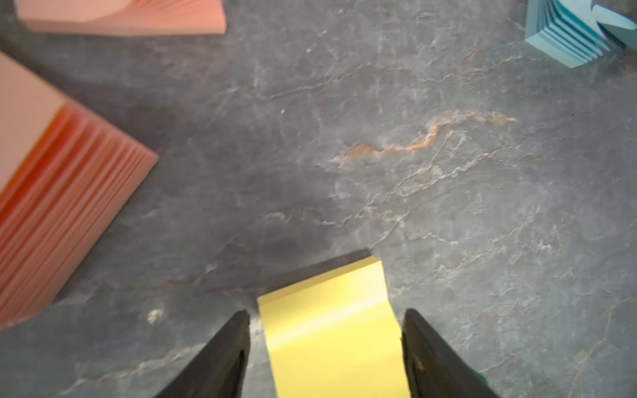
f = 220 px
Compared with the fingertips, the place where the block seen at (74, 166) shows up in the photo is higher.
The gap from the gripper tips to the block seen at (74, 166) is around 104 millimeters.
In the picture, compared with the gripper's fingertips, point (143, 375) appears lower.
